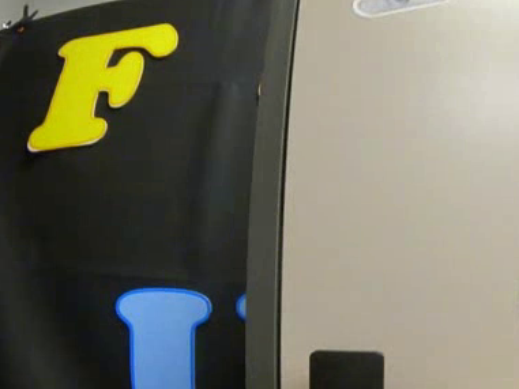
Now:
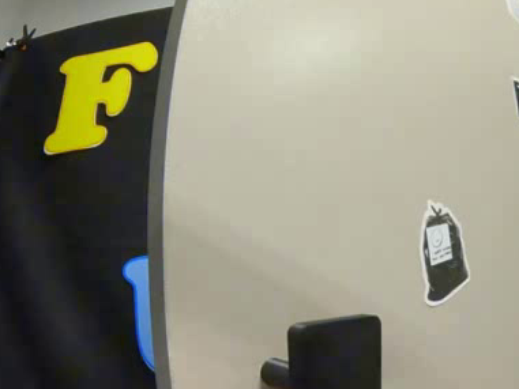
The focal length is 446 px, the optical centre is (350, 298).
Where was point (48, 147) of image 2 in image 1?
[33, 142]
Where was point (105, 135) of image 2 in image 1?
[104, 130]
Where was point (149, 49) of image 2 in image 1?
[168, 32]
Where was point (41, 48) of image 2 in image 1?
[41, 30]
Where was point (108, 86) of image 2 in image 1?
[114, 72]
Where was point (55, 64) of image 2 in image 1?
[53, 46]
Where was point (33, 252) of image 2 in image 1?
[4, 269]
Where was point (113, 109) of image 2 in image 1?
[118, 99]
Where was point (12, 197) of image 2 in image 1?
out of view
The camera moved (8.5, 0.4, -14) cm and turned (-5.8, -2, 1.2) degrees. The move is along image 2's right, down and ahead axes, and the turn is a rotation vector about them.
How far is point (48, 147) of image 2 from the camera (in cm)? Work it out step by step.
Same point in image 1: (33, 142)
Lens distortion: too large to triangulate
Depth ≈ 70.3 cm
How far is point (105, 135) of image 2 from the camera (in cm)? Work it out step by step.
Same point in image 1: (104, 130)
Lens distortion: too large to triangulate
Depth ≈ 71.4 cm
